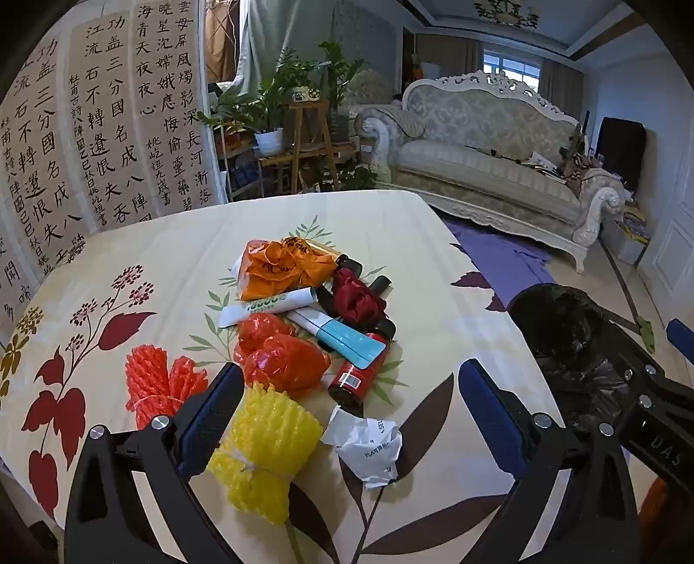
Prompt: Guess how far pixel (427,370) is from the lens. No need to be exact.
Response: 19 cm, roughly.

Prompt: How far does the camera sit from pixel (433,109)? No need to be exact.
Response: It's about 174 cm away.

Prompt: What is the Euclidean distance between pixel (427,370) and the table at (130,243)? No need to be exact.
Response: Looks like 49 cm.

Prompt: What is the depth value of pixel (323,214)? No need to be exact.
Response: Depth: 38 cm.

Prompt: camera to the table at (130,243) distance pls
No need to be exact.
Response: 34 cm.

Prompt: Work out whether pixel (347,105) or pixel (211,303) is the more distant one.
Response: That's pixel (347,105).

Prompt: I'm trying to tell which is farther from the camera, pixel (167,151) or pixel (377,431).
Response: Pixel (167,151) is the more distant one.

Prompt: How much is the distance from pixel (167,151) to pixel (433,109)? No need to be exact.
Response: approx 195 cm

